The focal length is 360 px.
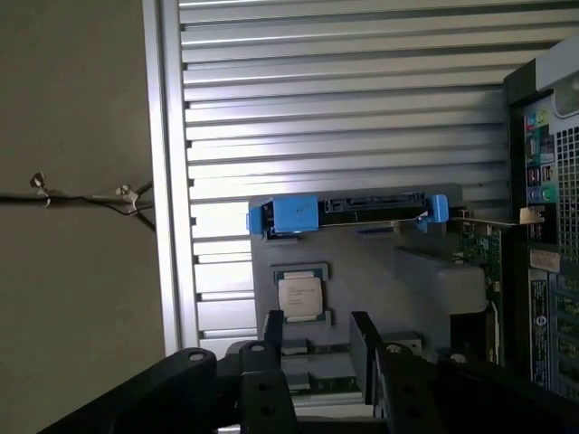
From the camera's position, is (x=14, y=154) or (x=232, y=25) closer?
(x=232, y=25)

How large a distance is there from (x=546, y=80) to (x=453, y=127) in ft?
0.28

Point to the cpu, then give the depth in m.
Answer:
(300, 294), 0.341 m

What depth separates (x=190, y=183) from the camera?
36.5cm

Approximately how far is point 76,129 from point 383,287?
48.35 inches

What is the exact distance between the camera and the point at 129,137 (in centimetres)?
118.4

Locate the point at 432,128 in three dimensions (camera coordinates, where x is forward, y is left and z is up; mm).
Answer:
(360, -146, 94)

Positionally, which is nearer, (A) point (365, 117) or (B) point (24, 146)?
(A) point (365, 117)

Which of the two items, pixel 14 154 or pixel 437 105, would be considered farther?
pixel 14 154

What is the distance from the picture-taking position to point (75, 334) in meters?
1.20

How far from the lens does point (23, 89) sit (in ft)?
3.94

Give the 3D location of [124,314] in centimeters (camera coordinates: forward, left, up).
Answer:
(119.0, 55.4, -31.3)

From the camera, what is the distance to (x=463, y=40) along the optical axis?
35.6 centimetres

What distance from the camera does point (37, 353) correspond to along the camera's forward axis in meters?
1.21

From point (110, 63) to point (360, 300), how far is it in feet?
4.03

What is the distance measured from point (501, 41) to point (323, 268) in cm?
29.1

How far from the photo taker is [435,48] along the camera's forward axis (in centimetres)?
35.7

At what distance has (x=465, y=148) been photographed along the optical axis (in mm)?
360
